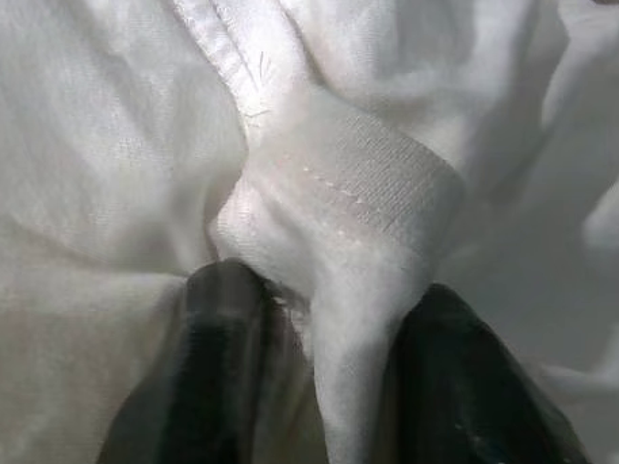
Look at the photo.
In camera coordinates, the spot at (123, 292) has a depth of 8.6 centimeters.
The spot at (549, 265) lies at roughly 11.8 centimeters from the camera.
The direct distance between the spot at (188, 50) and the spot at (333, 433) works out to 7.4 centimeters.
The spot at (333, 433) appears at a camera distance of 7.2 centimeters.
